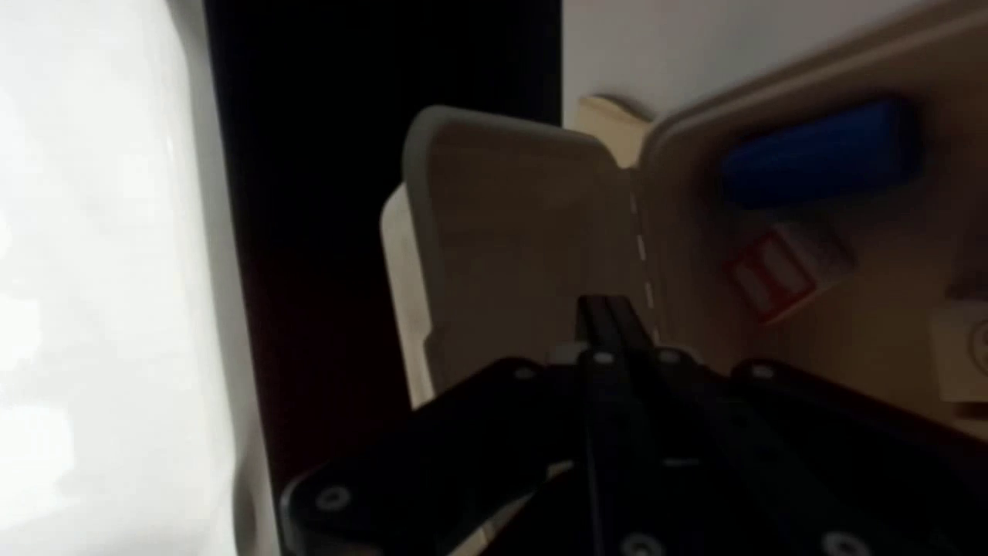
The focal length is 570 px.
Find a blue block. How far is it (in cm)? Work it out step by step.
Pixel: (849, 153)
Edges: (812, 121), (831, 197)
Span in pixels = sqrt((831 - 812)^2 + (197 - 121)^2) = 78 px
Real span: about 3.1 cm
Depth = focal length * real span / span in pixels = 570 * 3.1 / 78 = 22.7 cm
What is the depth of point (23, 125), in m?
0.66
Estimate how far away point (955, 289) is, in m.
0.20
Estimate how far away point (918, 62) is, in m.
0.19
